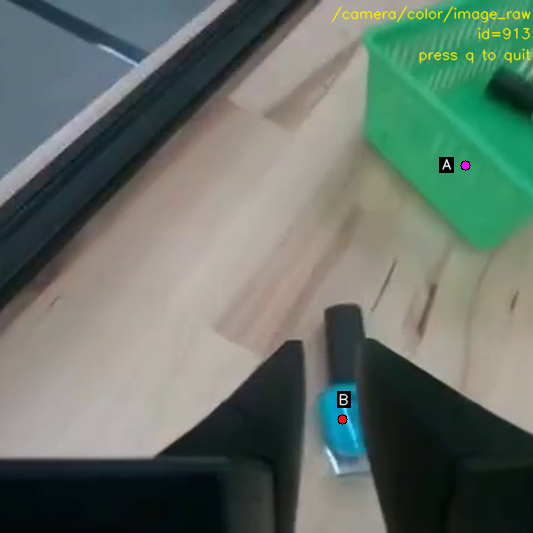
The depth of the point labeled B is 17.3 cm.
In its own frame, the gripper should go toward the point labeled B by 0.9 cm right and 5.4 cm down.
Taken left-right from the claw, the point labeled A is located 6.3 cm right.
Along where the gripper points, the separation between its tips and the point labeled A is 10.7 cm.
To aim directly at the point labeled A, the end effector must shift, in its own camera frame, up.
